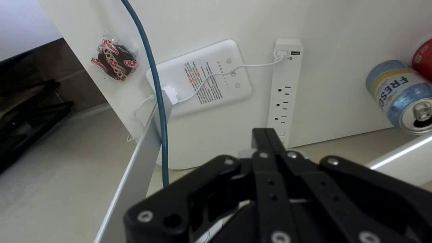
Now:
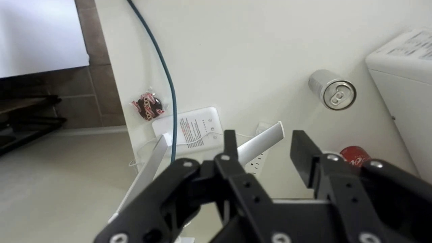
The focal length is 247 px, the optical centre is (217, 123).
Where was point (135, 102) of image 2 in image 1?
[95, 60]
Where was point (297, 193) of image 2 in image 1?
[350, 129]
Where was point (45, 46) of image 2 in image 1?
[2, 24]
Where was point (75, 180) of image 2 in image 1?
[88, 166]
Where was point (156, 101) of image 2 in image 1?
[119, 49]
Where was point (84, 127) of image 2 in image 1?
[94, 105]
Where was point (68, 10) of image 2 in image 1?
out of view
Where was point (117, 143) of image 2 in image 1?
hidden
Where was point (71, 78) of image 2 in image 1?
[59, 56]
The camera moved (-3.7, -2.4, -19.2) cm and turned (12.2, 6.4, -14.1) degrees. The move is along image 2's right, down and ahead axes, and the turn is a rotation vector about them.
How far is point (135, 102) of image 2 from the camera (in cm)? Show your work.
Match in image 1: (95, 60)
Lens distortion: small
Corrected for the turn = (95, 60) rotated by (-12.2, -6.4, 14.1) degrees = (79, 80)
Parallax in x = 79 - 135 = -56 px
Pixels from centre = 79 - 217 = -138 px
Depth = (focal length · move right - pixels from centre · move ahead) / parallax = (247 · (-3.7) - (-138) · (-19.2)) / (-56) = (-913.9 - 2649.6) / (-56) = -3563.5 / (-56) = 63.6 cm
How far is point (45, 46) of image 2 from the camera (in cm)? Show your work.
Match in image 1: (2, 24)
Lens distortion: small
Corrected for the turn = (2, 24) rotated by (-12.2, -6.4, 14.1) degrees = (-4, 22)
Parallax in x = -4 - 45 = -49 px
Pixels from centre = -4 - 217 = -221 px
Depth = (focal length · move right - pixels from centre · move ahead) / parallax = (247 · (-3.7) - (-221) · (-19.2)) / (-49) = (-913.9 - 4243.2) / (-49) = -5157.1 / (-49) = 105.2 cm
